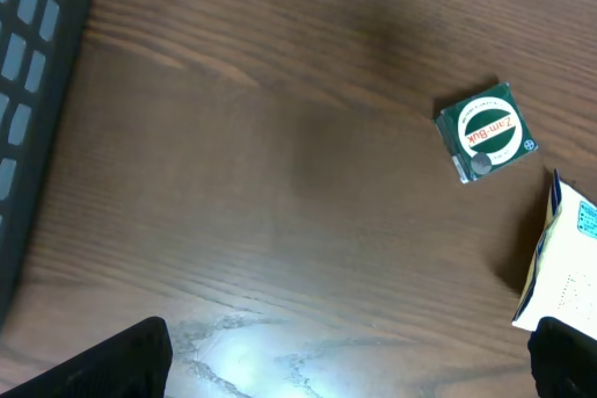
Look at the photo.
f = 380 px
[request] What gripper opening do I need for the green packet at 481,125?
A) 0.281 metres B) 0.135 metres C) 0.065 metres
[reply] C
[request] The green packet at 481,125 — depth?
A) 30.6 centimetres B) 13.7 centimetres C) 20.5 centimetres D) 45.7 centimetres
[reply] A
